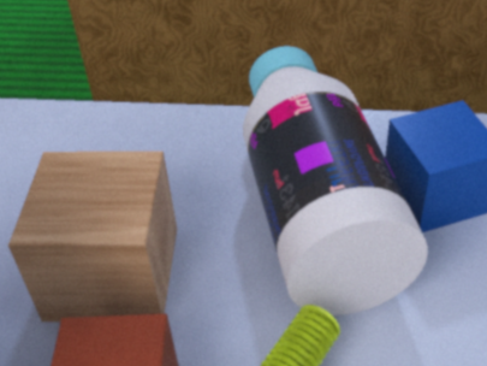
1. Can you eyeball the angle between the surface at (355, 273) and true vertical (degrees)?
0
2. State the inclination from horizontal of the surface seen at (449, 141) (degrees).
0
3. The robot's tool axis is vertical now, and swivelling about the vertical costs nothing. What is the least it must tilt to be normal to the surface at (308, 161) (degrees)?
22
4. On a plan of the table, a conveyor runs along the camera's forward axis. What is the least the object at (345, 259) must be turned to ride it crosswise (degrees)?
79
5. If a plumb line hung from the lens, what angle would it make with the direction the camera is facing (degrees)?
45
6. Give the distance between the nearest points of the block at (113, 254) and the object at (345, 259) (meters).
0.032
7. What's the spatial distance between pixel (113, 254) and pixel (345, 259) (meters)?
0.075
